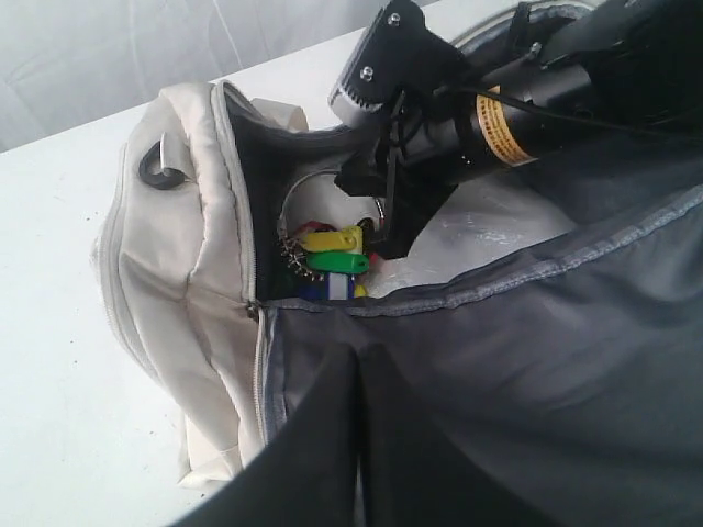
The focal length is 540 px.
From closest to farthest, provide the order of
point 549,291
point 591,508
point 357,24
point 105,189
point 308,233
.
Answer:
point 591,508 < point 549,291 < point 308,233 < point 105,189 < point 357,24

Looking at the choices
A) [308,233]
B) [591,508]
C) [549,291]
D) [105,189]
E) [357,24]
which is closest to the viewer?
[591,508]

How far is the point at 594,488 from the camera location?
0.959 feet

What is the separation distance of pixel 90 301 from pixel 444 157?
40.6 cm

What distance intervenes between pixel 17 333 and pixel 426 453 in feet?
1.88

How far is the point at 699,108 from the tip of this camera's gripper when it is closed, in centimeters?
21.0

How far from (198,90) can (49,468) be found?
316 mm

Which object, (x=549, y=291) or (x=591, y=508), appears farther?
(x=549, y=291)

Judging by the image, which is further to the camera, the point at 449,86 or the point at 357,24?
the point at 357,24

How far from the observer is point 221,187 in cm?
34.3

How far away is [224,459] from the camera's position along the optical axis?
32.0 centimetres

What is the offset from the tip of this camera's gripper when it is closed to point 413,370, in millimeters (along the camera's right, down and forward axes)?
(39, 54, 231)

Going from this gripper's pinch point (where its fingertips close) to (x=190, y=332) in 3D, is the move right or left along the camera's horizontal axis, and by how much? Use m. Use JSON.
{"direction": "left", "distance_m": 0.097}

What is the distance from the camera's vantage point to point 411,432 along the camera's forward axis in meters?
0.08

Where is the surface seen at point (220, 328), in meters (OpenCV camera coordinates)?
(-0.083, 0.058, 0.344)

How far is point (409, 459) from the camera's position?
73mm

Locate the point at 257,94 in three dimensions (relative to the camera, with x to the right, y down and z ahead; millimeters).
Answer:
(-133, -206, 778)

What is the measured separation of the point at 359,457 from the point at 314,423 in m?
0.02

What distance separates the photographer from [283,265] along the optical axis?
0.44 metres

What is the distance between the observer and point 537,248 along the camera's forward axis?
38.5cm

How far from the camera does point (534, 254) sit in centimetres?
38.1

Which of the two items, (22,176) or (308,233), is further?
(22,176)

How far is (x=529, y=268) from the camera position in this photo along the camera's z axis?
0.37 m

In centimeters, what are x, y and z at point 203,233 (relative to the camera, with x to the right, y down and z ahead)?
(-8.8, -0.3, 32.6)

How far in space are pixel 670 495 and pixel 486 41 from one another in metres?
0.31

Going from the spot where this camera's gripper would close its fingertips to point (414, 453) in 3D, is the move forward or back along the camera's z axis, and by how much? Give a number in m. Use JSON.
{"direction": "back", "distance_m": 0.045}

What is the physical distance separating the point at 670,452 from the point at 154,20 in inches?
31.80
